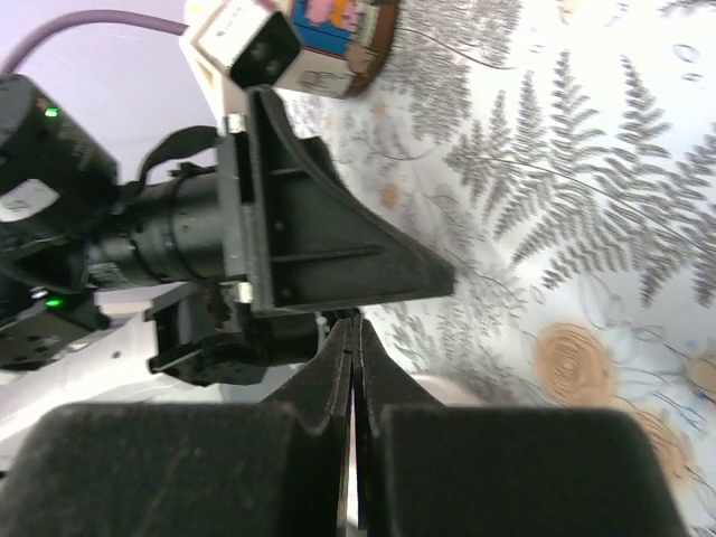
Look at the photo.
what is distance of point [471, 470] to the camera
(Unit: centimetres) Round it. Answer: About 3 centimetres.
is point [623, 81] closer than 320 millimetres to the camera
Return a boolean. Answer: True
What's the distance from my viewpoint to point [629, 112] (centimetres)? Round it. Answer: About 17 centimetres.
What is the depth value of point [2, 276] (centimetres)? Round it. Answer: About 22 centimetres.
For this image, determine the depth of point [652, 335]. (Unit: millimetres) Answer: About 165 millimetres.
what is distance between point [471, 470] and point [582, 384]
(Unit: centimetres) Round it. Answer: About 19 centimetres.
